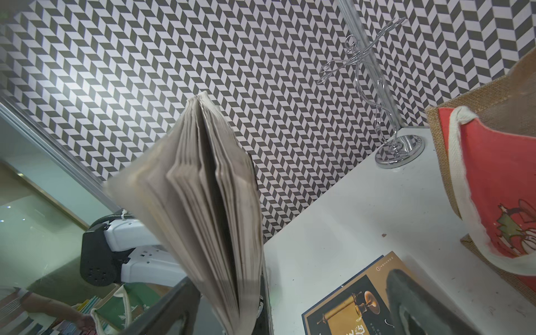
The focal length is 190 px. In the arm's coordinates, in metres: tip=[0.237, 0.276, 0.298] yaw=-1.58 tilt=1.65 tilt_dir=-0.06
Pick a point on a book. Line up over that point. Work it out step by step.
Book: pixel (352, 312)
Spot straight below the gripper: below the picture
Gap right in the picture ≈ -0.023 m
Gap up in the picture ≈ 0.137 m
Picture right, in the arm's axes = (cos(yaw), sin(yaw)) = (cos(-1.58), sin(-1.58)) = (-0.009, -1.000)
Picture up, in the arm's axes = (-sin(yaw), cos(yaw)) = (1.000, -0.009)
Move = gap right * picture right + gap up * picture up = -0.023 * (-0.009, -1.000) + 0.137 * (1.000, -0.009) = (0.137, 0.022) m
Target = tip + move = (0.237, 0.276) + (0.137, 0.022) = (0.374, 0.298) m
Length of the move = sqrt(0.137^2 + 0.022^2) = 0.139 m
Lined up already (within 0.02 m)? 0.139 >= 0.02, so no
